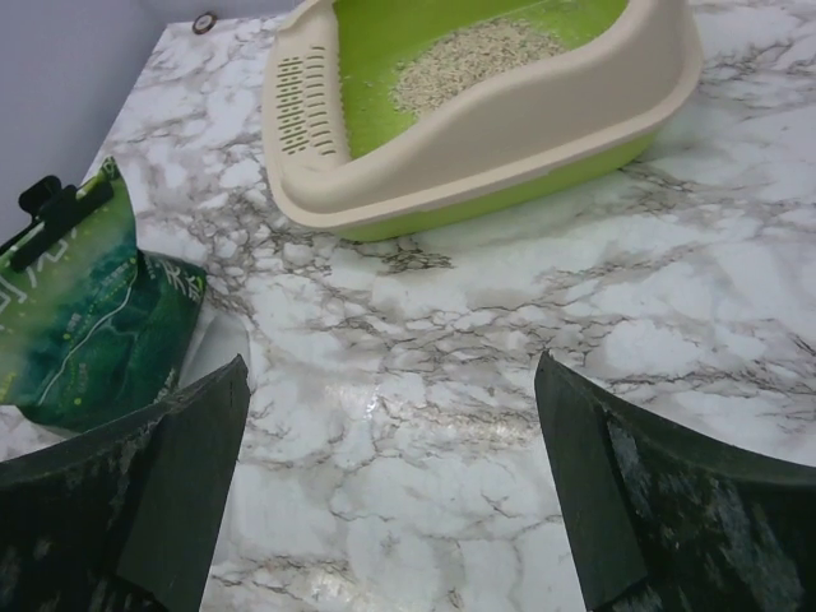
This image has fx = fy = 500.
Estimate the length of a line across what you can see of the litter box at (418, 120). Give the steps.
Physical size ≈ 34.2 cm
Edge pixels: (263, 120), (666, 120)
Size in the image = 666 − 263 = 403 px
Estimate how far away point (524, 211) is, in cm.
44.8
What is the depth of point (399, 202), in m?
0.391
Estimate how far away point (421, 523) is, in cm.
38.1
